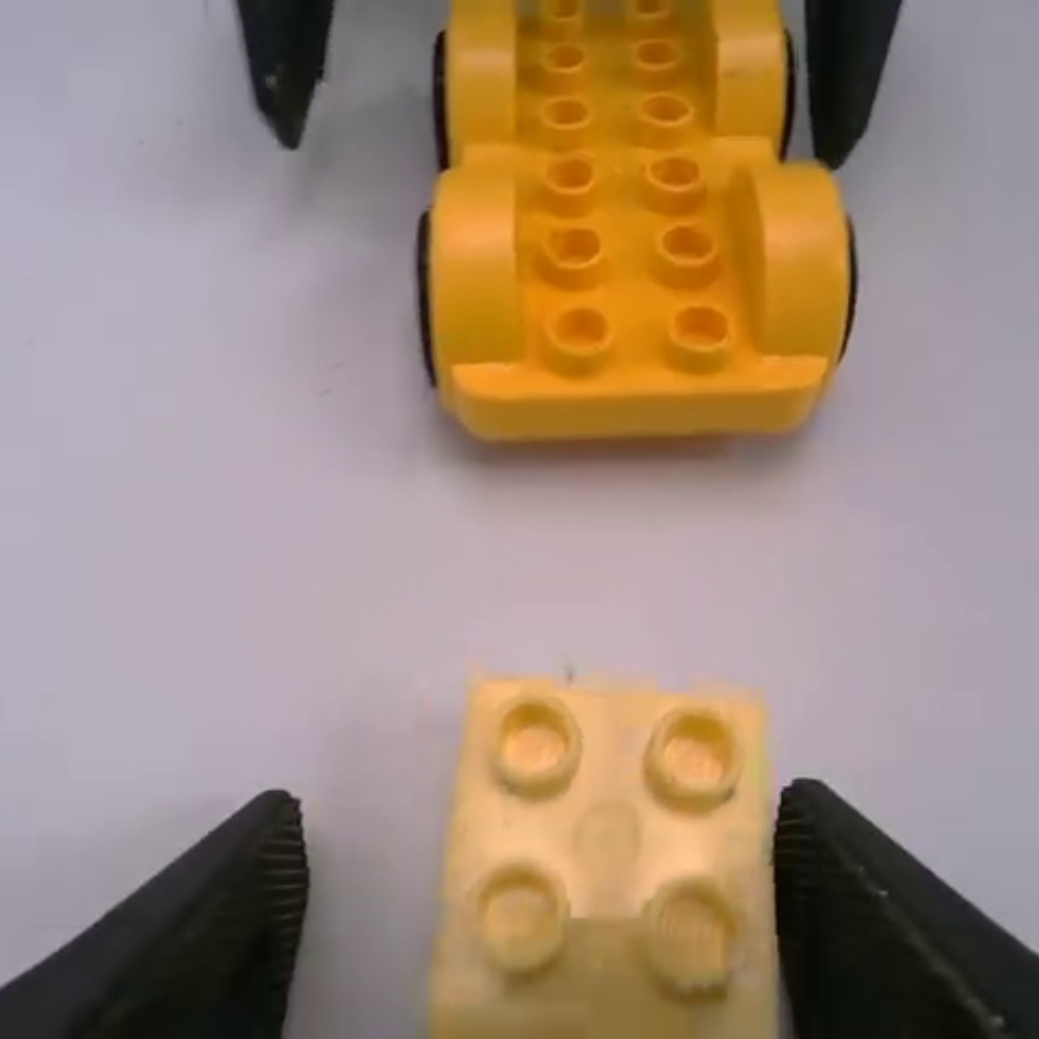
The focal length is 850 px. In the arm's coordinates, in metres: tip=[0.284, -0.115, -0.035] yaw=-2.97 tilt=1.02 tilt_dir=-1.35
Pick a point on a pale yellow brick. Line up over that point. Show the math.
Pale yellow brick: at (607, 832)
Where the gripper would land: (542, 834)
Gap right in the image ~ 0.007 m
Gap up in the image ~ -0.002 m
Image right, in the arm's axes = (cos(yaw), sin(yaw)) = (cos(-2.97), sin(-2.97)) = (-0.985, -0.171)
Image up, in the arm's axes = (-sin(yaw), cos(yaw)) = (0.171, -0.985)
Move = gap right * image right + gap up * image up = 0.007 * (-0.985, -0.171) + (-0.002) * (0.171, -0.985) = (-0.007, 0.001) m
Goal = tip + move = (0.284, -0.115) + (-0.007, 0.001) = (0.277, -0.114) m
Distance to move = sqrt((-0.007)**2 + 0.001**2) = 0.007 m
Lined up before the move (within 0.02 m)? 0.007 < 0.02, so yes
